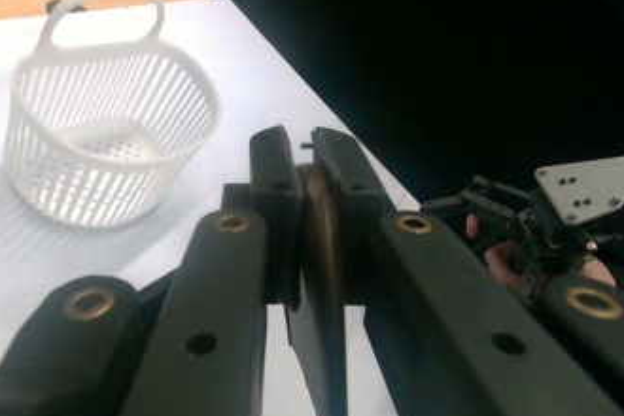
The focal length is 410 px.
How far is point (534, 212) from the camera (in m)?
0.355
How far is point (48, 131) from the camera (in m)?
0.216
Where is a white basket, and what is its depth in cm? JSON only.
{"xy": [114, 103], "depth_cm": 33.3}
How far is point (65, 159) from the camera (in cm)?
22.7
